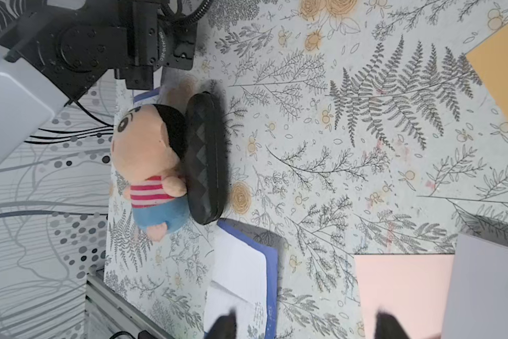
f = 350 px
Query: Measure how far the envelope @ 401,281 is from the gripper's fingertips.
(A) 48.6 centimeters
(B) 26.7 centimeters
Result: (B)
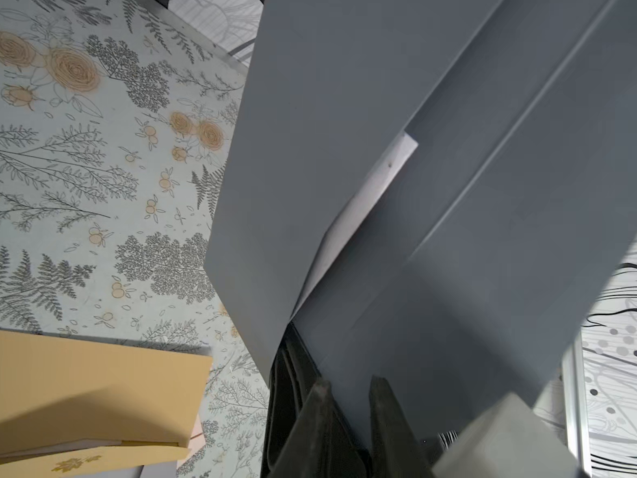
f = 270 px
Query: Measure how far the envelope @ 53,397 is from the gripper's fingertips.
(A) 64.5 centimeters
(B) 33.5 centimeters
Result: (B)
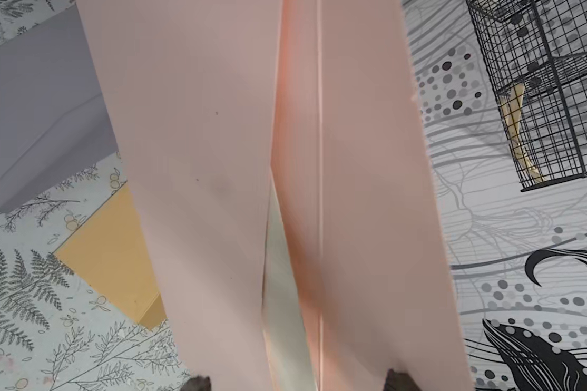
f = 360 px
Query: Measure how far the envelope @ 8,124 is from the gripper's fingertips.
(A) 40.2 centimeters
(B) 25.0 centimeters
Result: (A)
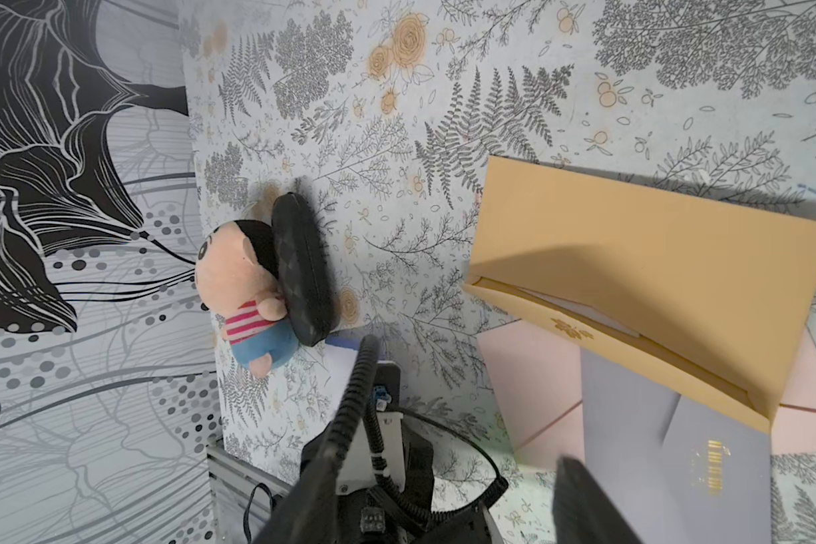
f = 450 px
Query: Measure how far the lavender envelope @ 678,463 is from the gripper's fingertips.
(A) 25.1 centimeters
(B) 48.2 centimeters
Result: (A)
